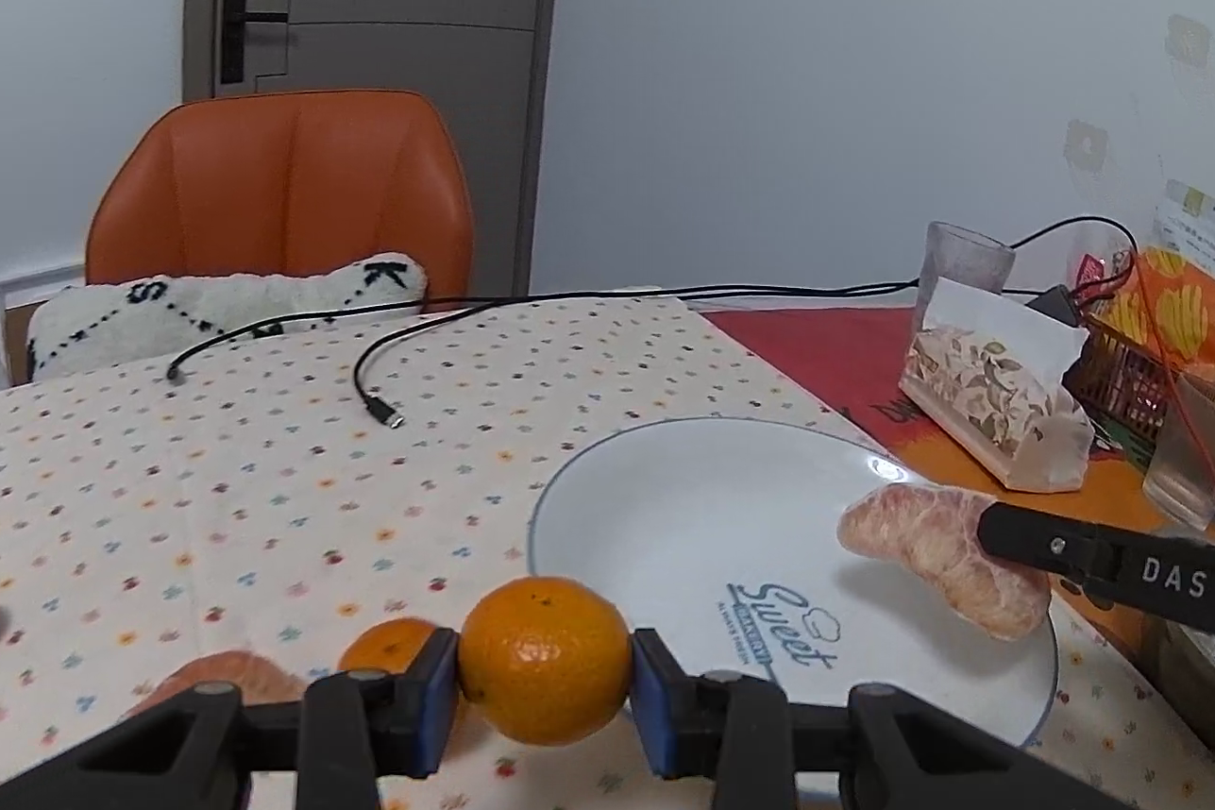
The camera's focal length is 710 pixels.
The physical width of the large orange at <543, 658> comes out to 1.3 inches.
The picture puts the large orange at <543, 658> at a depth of 5.1 inches.
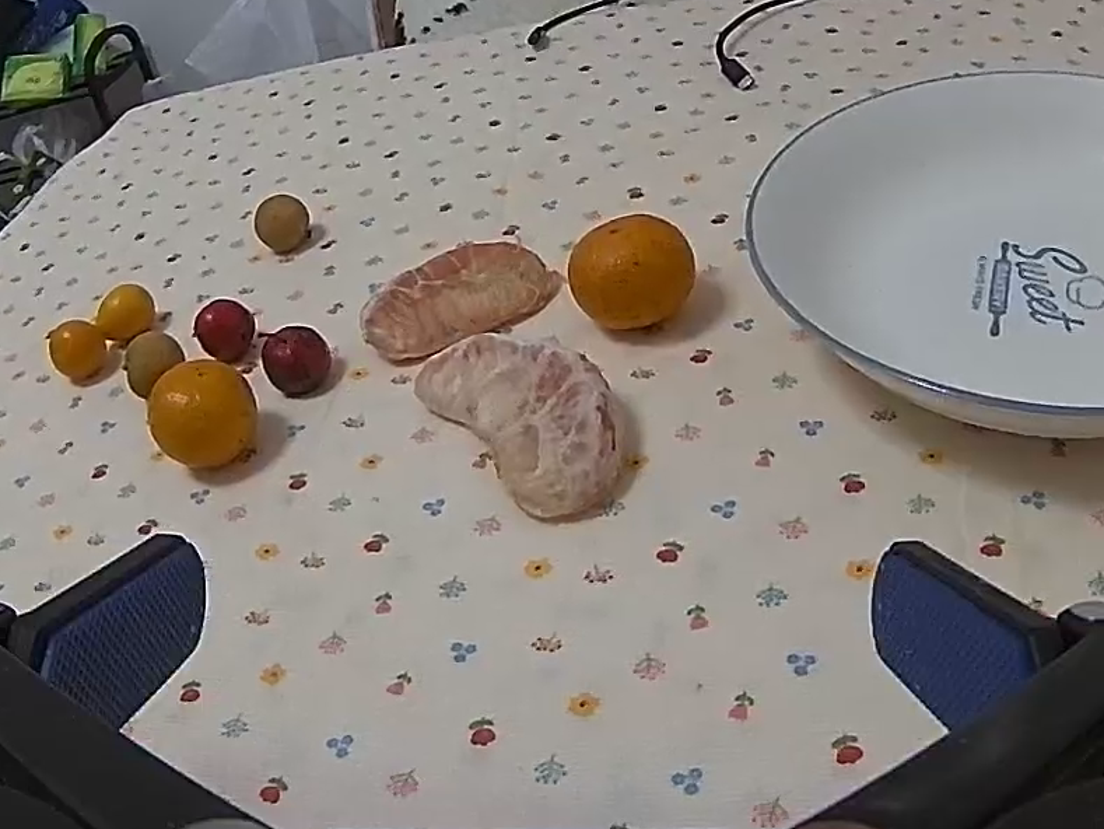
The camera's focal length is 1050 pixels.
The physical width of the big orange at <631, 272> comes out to 1.7 inches.
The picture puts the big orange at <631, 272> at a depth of 13.8 inches.
